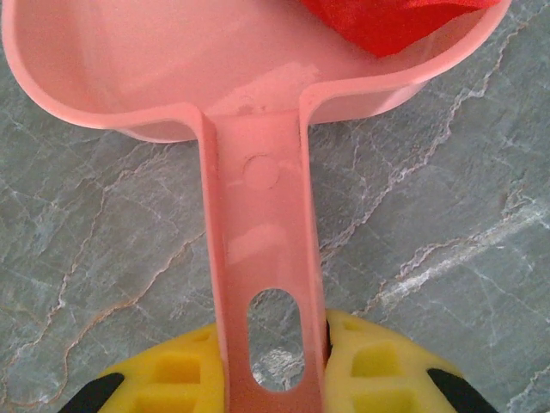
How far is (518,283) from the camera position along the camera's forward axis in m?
0.115

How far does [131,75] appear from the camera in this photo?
0.394 ft

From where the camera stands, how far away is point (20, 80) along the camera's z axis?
0.089 metres

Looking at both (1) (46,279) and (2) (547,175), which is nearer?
(2) (547,175)

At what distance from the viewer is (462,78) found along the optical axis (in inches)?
4.52

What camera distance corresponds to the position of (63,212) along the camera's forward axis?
13.2 centimetres

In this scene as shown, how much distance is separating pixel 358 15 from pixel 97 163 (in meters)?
0.105

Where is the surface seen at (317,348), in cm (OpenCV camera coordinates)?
(1.0, 3.2, 7.6)

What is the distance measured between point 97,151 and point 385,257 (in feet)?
0.376

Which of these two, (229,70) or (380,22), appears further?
(229,70)

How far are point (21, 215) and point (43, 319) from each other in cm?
4.3

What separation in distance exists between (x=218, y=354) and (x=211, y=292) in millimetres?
56

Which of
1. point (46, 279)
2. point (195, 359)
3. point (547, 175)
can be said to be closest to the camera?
point (195, 359)

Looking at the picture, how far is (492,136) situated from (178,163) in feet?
0.365

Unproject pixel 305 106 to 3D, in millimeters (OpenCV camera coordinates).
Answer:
(8, -23, 76)

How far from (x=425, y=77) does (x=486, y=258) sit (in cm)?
7.4

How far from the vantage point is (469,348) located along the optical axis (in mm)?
118

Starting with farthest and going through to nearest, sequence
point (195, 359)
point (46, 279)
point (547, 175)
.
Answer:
point (46, 279), point (547, 175), point (195, 359)

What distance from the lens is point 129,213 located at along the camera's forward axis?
0.129 m

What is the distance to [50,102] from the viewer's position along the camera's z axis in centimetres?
8.7

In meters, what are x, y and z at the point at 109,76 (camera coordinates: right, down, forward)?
(-0.058, -0.047, 0.120)

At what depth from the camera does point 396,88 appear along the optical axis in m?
0.077
